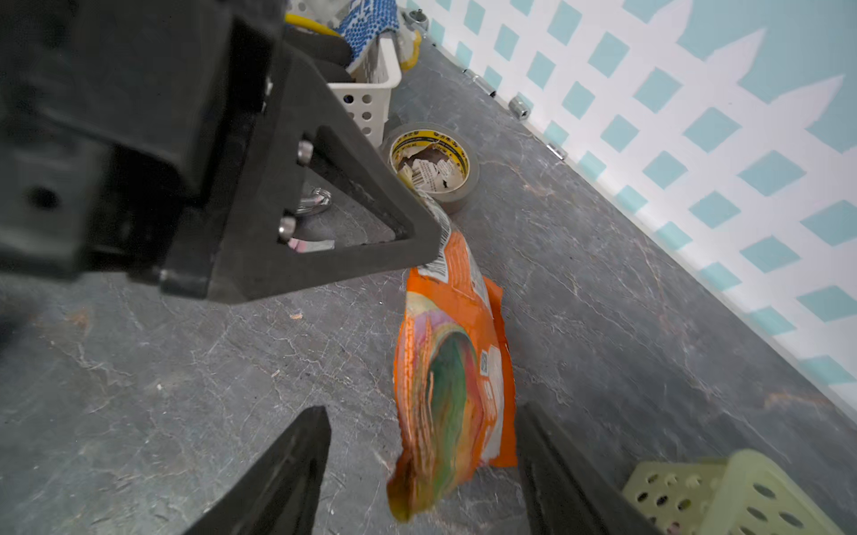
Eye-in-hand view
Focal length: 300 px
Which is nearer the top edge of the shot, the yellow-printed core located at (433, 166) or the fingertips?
the yellow-printed core located at (433, 166)

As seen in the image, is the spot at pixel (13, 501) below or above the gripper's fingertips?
below

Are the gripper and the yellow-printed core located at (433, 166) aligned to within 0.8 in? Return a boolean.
false

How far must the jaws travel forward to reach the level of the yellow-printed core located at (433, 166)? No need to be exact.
10 in

